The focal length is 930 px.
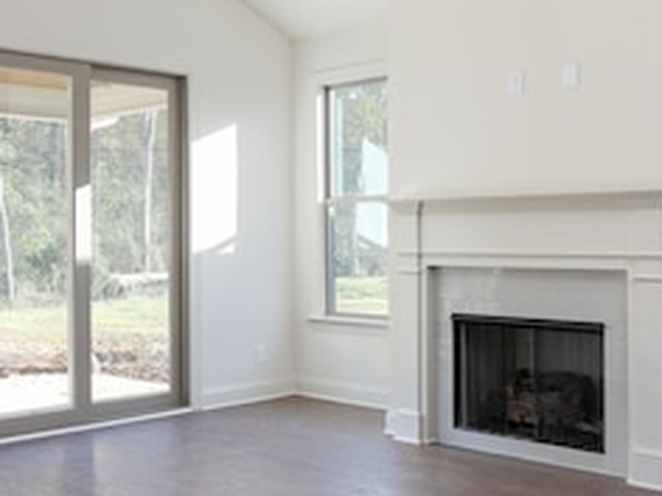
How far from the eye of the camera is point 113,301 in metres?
6.18

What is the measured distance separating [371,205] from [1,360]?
2897 mm

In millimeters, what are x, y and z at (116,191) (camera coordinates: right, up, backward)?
(-1472, 385, -6191)

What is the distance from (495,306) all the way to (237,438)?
5.72ft

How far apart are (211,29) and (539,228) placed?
2859mm

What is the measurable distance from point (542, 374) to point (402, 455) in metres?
0.93

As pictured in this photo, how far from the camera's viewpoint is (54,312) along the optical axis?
19.1ft

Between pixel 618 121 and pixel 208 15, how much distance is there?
9.96ft

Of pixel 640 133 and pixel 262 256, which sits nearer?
pixel 640 133

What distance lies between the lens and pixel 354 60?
6930mm

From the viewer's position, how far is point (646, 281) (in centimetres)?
495

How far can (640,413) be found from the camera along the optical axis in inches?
196

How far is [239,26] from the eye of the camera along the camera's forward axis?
690 centimetres

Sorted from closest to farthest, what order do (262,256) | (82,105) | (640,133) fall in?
(640,133)
(82,105)
(262,256)

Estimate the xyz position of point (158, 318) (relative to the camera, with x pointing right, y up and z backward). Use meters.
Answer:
(-1.24, -0.50, -6.51)

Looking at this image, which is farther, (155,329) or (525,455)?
(155,329)

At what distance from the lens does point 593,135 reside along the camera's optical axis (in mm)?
5180

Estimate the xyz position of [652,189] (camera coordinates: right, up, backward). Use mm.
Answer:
(1555, 297, -4856)

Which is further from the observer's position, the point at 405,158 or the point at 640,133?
the point at 405,158

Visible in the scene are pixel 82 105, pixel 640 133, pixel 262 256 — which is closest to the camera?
pixel 640 133

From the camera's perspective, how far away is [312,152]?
7.21 m

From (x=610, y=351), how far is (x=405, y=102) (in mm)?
1915

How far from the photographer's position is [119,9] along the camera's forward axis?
19.9ft
